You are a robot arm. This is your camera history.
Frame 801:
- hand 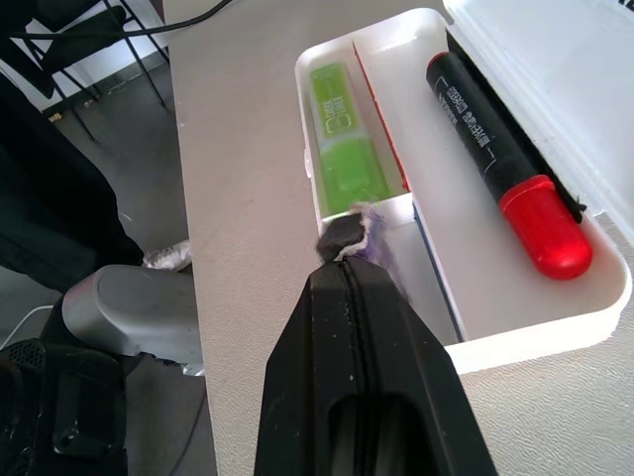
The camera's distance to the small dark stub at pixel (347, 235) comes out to 0.10 m.
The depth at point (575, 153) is 0.14 m.
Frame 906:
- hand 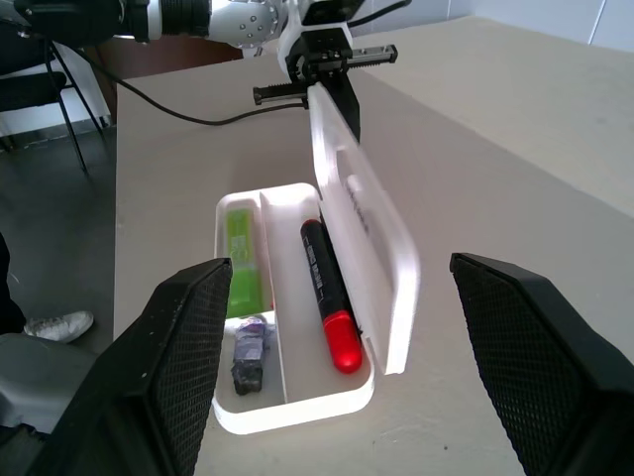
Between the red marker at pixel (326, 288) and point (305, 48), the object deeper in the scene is point (305, 48).
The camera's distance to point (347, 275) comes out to 0.25 m.
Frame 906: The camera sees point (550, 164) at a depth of 0.39 m.
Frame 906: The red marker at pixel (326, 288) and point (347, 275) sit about 0.02 m from each other.
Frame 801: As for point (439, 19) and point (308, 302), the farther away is point (439, 19).
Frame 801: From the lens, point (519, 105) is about 0.16 m away.
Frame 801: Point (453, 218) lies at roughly 0.16 m from the camera.
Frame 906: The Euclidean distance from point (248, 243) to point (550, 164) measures 0.31 m.
